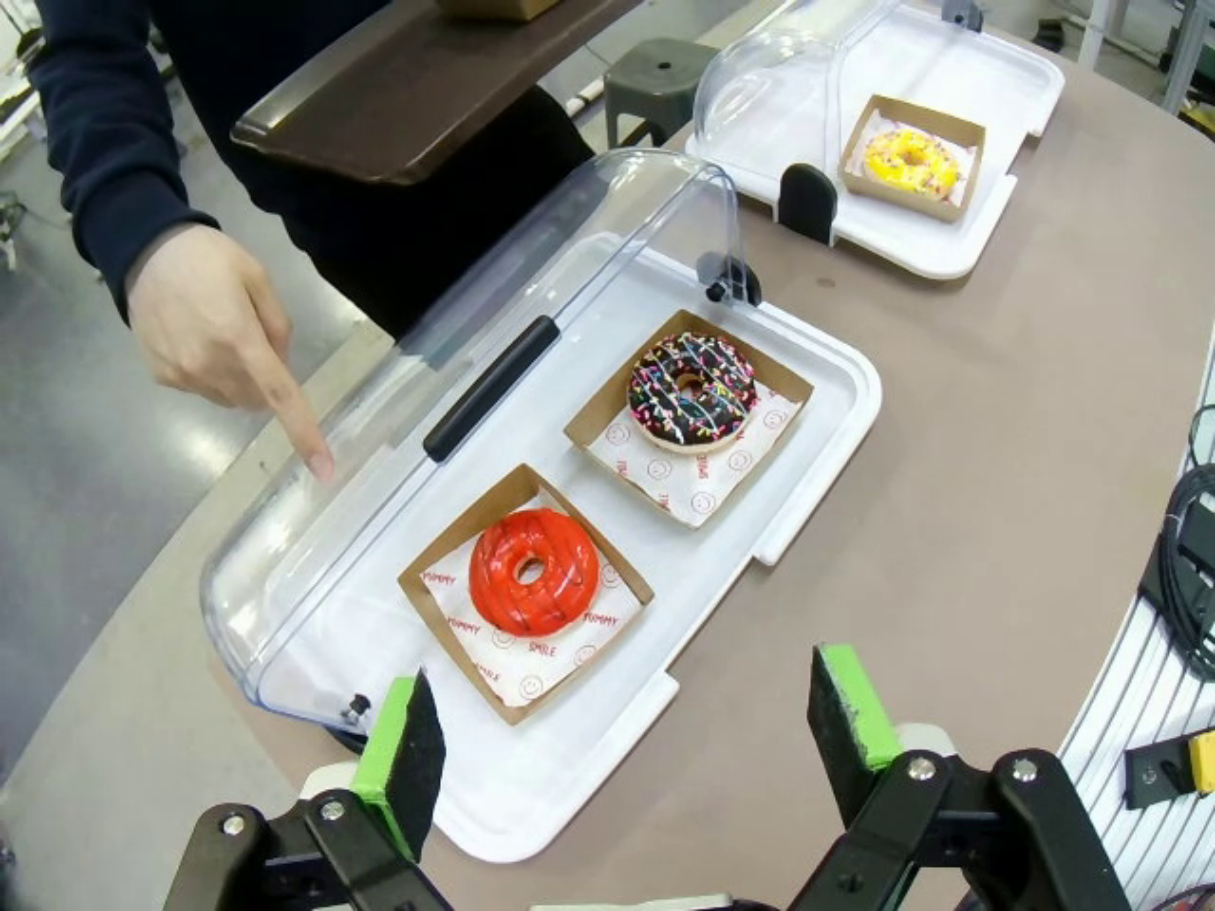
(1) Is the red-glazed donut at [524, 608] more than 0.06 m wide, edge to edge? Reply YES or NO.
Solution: YES
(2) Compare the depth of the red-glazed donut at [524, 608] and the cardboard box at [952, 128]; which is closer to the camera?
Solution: red-glazed donut
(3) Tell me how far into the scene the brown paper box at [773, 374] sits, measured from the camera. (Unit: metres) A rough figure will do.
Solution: 0.50
